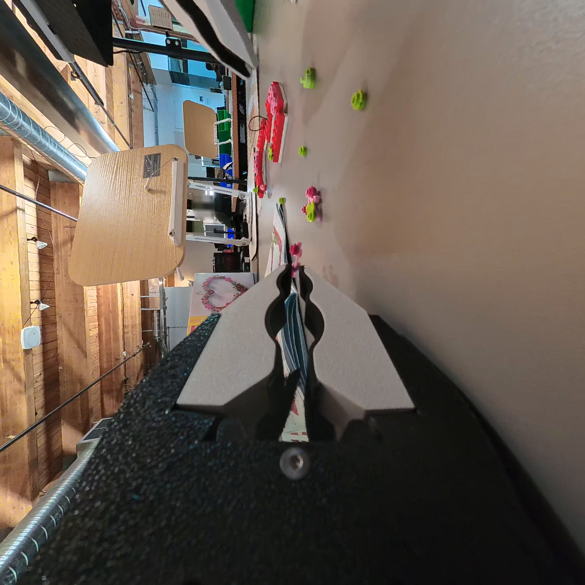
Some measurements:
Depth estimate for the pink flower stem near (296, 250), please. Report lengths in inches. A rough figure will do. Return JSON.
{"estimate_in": 6}
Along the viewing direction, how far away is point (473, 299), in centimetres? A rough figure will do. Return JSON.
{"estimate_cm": 7}
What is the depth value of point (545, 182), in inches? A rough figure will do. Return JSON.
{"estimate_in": 2}
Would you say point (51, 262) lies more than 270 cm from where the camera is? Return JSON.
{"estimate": true}
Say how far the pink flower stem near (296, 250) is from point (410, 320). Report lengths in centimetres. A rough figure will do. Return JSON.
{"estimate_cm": 9}
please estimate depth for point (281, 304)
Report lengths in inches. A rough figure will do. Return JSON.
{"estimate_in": 4}
